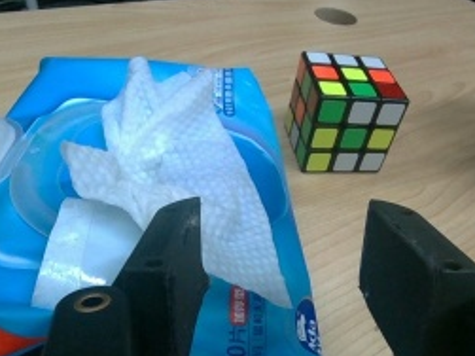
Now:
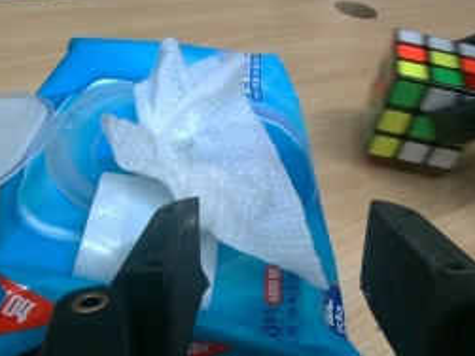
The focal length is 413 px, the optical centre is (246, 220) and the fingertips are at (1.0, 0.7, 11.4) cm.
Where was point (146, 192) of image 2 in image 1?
[107, 218]
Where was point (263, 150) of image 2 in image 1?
[232, 167]
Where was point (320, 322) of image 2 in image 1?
[288, 341]
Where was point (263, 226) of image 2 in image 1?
[228, 246]
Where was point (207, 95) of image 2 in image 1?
[175, 113]
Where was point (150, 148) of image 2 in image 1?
[111, 173]
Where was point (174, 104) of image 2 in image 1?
[142, 124]
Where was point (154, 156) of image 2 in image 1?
[115, 180]
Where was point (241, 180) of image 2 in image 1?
[205, 201]
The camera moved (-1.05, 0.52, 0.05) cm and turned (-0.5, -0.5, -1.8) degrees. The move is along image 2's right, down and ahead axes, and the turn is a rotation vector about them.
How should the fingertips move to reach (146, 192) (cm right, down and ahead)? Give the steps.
In image 1: (107, 218)
Lens distortion: small
Without the rotation = (107, 218) rotated by (0.5, 0.5, 1.8) degrees = (111, 210)
Parallax in x = 111 - 146 = -35 px
Pixels from centre = 111 - 246 = -135 px
Depth = (focal length * move right - pixels from centre * move ahead) / parallax = (413 * (-1.05) - (-135) * 0.05) / (-35) = (-433.65 - (-6.75)) / (-35) = -426.9 / (-35) = 12.2 cm
Right of the camera = (x - centre x) * depth / focal length = (146 - 246) * 12.2 / 413 = -3.0 cm
Down from the camera = (y - centre y) * depth / focal length = (192 - 220) * 12.2 / 413 = -0.8 cm
From the fingertips = (right, down, depth) - fingertips = (-3.0, -0.8, 12.2) - (1.0, 0.7, 11.4) = (-4.0, -1.5, 0.8) cm
Would the fingertips close on that exact spot? maybe
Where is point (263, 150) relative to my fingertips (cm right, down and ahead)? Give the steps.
In image 1: (232, 167)
Lens distortion: small
Without the rotation = (232, 167) rotated by (0.5, 0.5, 1.8) degrees = (237, 163)
Parallax in x = 237 - 263 = -26 px
Pixels from centre = 237 - 246 = -9 px
Depth = (focal length * move right - pixels from centre * move ahead) / parallax = (413 * (-1.05) - (-9) * 0.05) / (-26) = (-433.65 - (-0.45)) / (-26) = -433.2 / (-26) = 16.7 cm
Right of the camera = (x - centre x) * depth / focal length = (263 - 246) * 16.7 / 413 = 0.7 cm
Down from the camera = (y - centre y) * depth / focal length = (150 - 220) * 16.7 / 413 = -2.8 cm
From the fingertips = (right, down, depth) - fingertips = (0.7, -2.8, 16.7) - (1.0, 0.7, 11.4) = (-0.3, -3.5, 5.3) cm
Would the fingertips close on that exact spot? no
